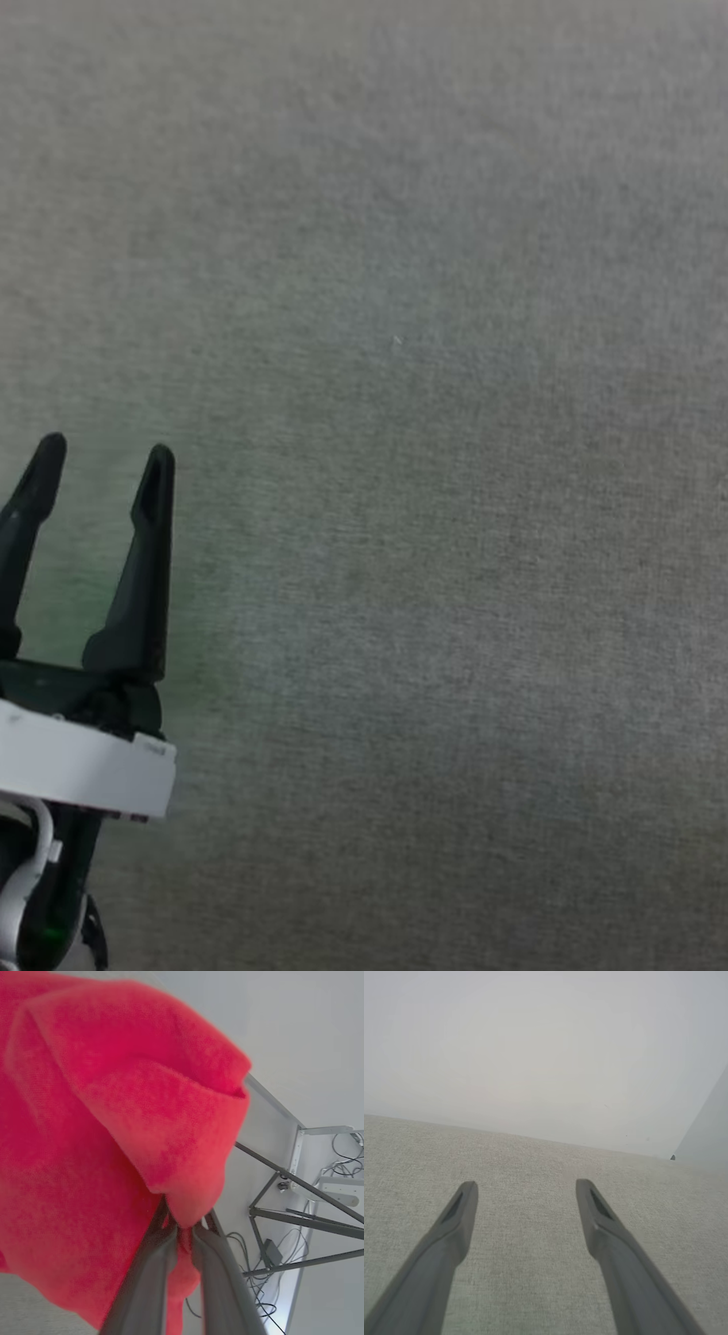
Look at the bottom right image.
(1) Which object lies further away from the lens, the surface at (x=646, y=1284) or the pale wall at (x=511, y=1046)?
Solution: The pale wall at (x=511, y=1046)
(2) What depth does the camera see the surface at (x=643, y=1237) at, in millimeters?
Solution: About 223 millimeters
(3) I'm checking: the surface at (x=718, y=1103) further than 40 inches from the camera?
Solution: No
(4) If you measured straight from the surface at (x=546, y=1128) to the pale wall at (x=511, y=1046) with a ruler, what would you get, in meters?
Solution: About 0.197 meters
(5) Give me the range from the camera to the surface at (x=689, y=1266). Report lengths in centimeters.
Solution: About 20.8 centimeters
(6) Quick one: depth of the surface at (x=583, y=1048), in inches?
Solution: About 19.7 inches
